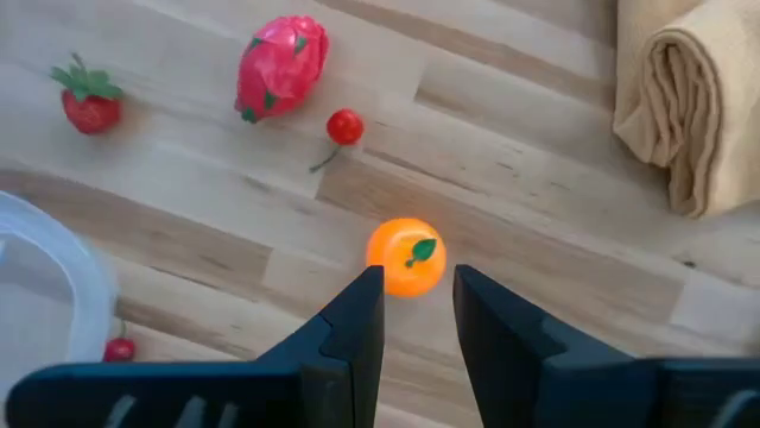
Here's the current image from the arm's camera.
Question: Someone named the side of the strawberry at 90,102 that the pink fruit at 282,64 is on and got it right. Which side did they name, left or right? Answer in JSON.
Answer: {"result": "right"}

Question: If this picture were rotated 90 degrees counterclockwise, which of the strawberry at 90,102 or the orange toy fruit at 406,255 would be further left? Answer in JSON.
Answer: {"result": "the strawberry"}

Question: Reading this image like a line of Arabic text, which would you reach first, the strawberry at 90,102 or the cherry at 346,124? Answer in JSON.
Answer: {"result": "the cherry"}

Question: To avoid crossing, the arm entering from the image's right edge should take which object, the orange toy fruit at 406,255 or the pink fruit at 282,64? Answer in JSON.
Answer: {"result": "the orange toy fruit"}

